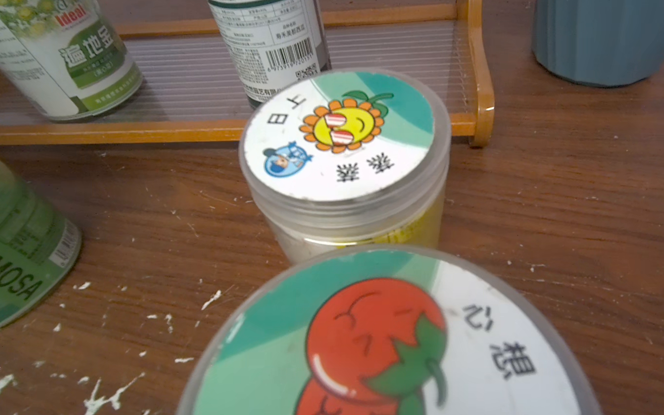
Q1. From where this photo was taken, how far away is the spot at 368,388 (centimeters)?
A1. It's about 6.1 centimeters away.

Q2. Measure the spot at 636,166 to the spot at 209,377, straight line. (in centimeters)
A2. Estimated: 28.2 centimeters.

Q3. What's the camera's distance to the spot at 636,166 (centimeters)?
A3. Roughly 20.7 centimeters.

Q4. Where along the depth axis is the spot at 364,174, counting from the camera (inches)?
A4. Depth: 4.9 inches.

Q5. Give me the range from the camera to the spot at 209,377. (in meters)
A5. Looks like 0.069 meters.

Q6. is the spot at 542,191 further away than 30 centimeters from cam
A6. No

